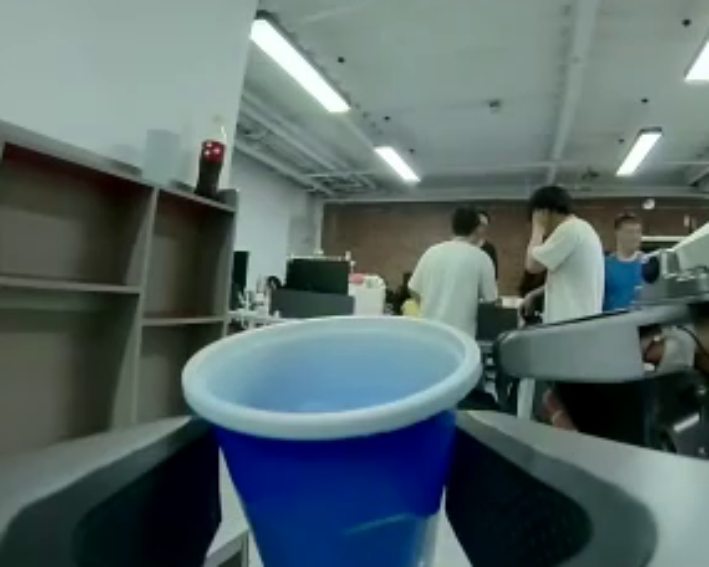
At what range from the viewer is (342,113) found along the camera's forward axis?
3511mm

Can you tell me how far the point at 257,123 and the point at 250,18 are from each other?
2.910m

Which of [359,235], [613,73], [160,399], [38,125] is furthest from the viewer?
[359,235]

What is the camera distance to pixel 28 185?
0.545 m

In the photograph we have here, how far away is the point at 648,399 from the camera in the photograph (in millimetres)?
181

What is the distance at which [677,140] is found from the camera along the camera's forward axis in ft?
10.899

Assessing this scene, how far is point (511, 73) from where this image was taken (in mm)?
2734

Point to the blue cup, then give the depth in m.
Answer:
(342, 483), 0.069 m

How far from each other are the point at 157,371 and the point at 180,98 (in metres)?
0.716

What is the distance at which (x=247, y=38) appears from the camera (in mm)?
1049

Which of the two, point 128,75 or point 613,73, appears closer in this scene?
point 128,75

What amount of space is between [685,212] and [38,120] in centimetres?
619.9

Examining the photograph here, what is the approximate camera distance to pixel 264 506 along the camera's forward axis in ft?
0.248

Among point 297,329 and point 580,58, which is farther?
point 580,58

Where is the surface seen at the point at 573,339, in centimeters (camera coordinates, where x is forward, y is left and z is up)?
(18.4, -11.5, -3.1)

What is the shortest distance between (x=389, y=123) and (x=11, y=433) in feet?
13.355

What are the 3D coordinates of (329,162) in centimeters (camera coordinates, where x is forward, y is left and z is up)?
(437.6, 29.7, 146.4)

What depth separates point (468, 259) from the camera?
213.9 centimetres
